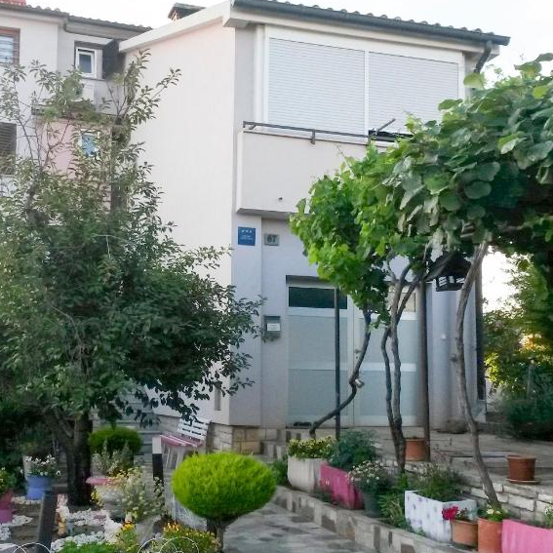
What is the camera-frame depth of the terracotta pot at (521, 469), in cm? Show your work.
Opposite edges: (507, 469), (535, 469)
Actual size across the line of sight ≈ 24.1 cm
Size in the image = 535 − 507 = 28 px
Focal length ≈ 790 px
Distance = focal length × actual size ÷ size in the image = 790 × 24.1 ÷ 28 = 680.0 cm
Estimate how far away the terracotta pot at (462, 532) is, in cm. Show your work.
Opposite edges: (463, 519), (463, 548)
Actual size across the line of sight ≈ 23.3 cm
Size in the image = 548 − 519 = 29 px
Distance = focal length × actual size ÷ size in the image = 790 × 23.3 ÷ 29 = 634.7 cm
